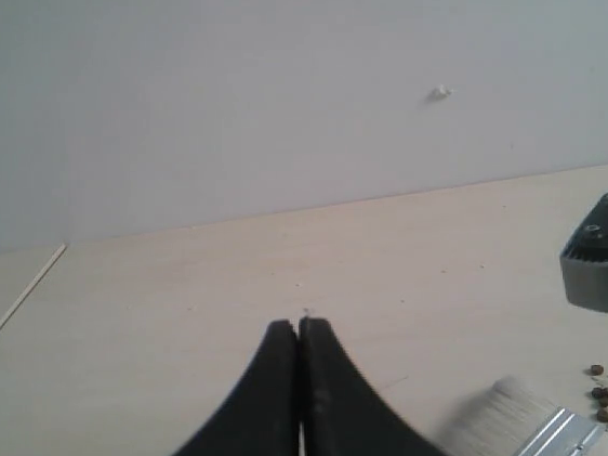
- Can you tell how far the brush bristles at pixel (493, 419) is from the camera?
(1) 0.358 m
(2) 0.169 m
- 1
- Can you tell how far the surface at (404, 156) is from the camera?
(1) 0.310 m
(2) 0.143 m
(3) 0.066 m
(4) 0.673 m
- 4
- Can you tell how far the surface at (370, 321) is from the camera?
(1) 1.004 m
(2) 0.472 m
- 2
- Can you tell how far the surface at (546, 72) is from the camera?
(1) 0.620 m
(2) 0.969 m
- 1
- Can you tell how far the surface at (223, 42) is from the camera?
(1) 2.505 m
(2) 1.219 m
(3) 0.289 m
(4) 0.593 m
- 4
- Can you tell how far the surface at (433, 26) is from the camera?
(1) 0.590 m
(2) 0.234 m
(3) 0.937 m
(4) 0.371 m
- 1
